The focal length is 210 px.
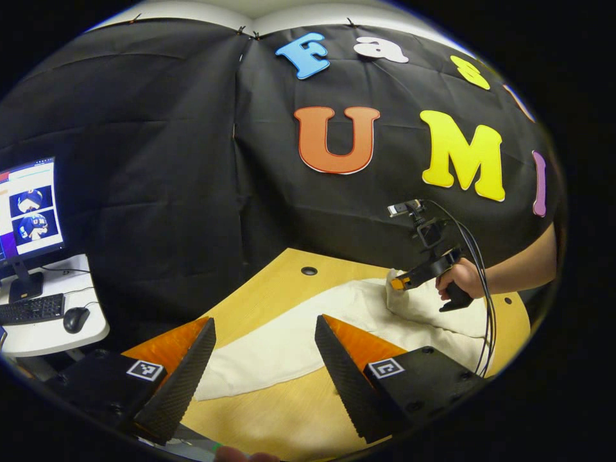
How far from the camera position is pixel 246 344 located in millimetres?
318

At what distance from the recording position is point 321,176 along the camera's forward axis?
71.3 cm

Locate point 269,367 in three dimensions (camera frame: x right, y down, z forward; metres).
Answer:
(-0.051, 0.263, 0.273)

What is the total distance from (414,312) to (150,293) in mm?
953

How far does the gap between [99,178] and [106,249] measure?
0.31 m

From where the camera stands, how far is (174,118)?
54.0cm

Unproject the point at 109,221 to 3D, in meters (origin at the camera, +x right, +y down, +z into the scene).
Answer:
(-0.696, -0.047, 0.473)

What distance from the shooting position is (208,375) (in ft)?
0.74

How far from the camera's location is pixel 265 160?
74.5 centimetres

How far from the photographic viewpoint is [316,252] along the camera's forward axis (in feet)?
2.71

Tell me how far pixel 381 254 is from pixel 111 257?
3.357ft

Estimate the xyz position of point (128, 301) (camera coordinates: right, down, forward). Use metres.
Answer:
(-0.746, 0.352, 0.574)

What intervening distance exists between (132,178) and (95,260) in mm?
398

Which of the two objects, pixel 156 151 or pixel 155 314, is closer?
pixel 156 151

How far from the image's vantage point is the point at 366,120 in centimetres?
59.8

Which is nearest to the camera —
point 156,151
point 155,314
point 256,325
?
point 256,325

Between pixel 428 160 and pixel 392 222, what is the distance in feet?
0.89

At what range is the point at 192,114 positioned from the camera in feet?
1.91

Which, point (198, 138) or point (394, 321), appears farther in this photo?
point (198, 138)

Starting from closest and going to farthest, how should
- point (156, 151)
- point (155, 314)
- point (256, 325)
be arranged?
point (256, 325), point (156, 151), point (155, 314)

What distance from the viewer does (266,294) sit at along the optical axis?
0.50 m

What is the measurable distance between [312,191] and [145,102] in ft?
2.54

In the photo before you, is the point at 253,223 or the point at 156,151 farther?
the point at 253,223
